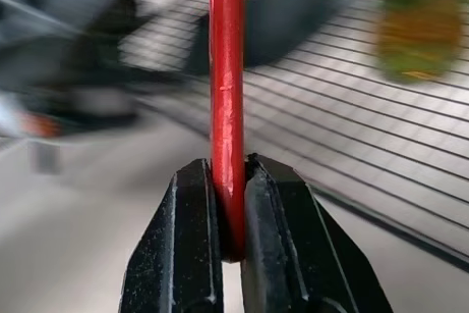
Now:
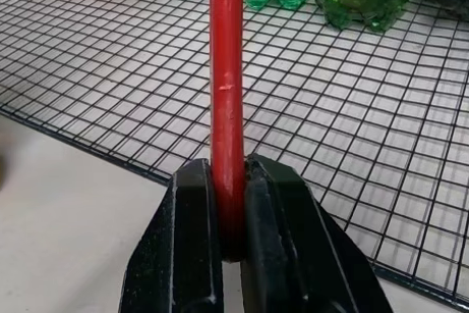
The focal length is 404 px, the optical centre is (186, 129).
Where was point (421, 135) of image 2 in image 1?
out of view
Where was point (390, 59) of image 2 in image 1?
out of view
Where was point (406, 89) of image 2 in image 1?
out of view
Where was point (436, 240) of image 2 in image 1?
out of view
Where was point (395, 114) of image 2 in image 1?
out of view
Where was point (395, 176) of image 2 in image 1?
out of view
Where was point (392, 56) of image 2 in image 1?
out of view
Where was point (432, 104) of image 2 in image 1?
out of view
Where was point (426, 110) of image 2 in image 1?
out of view
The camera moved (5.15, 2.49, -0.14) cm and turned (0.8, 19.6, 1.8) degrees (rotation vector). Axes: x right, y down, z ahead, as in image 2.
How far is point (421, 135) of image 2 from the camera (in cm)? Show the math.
In image 1: out of view, so can't triangulate
Estimated depth ~ 18.9 cm
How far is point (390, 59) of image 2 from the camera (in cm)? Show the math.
In image 1: out of view, so can't triangulate
Estimated depth ~ 23.6 cm
